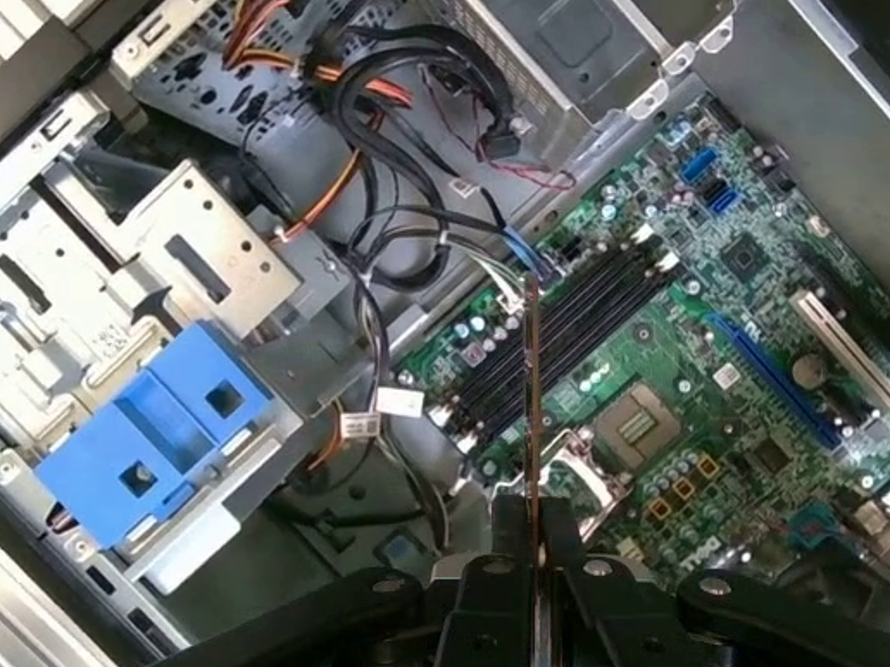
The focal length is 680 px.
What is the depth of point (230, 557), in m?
0.324
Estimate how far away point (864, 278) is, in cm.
39.0
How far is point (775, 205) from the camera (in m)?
0.385
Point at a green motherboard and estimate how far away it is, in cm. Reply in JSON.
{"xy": [756, 386], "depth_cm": 39.6}
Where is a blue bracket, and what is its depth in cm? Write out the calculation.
Position in the image: (125, 469)
Edges: (75, 518), (241, 363)
Size in the image = sqrt((241 - 75)^2 + (518 - 363)^2) = 227 px
Physical size: about 8.4 cm
Distance = focal length * physical size / size in the image = 680 * 8.4 / 227 = 25.2 cm
